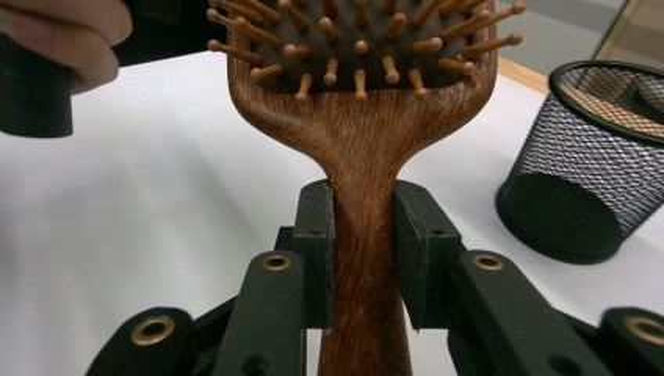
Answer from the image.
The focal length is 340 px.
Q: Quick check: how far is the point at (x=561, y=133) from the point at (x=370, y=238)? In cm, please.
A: around 16.0 cm
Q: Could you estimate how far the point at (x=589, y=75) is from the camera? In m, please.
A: around 0.207 m
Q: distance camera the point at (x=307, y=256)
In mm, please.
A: around 70 mm
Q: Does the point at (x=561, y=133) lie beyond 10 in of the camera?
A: no
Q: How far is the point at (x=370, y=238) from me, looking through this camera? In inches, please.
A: around 3.4 in
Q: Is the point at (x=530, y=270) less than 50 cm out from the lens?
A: yes
